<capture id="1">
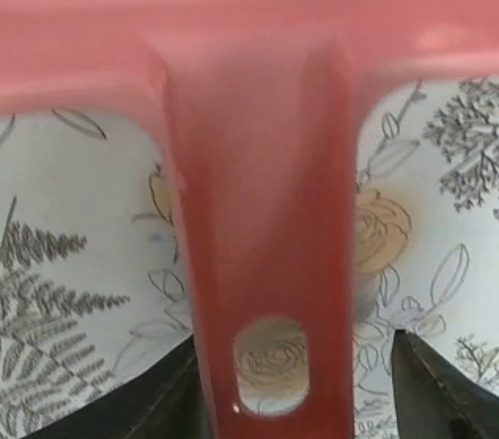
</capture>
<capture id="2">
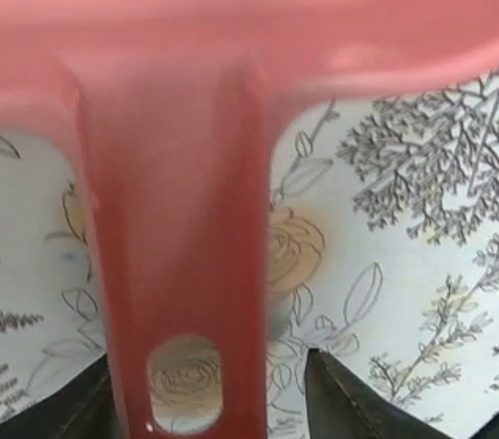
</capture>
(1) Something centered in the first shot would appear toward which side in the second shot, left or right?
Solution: left
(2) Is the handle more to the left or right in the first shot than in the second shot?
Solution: right
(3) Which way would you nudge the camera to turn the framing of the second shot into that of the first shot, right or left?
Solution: left
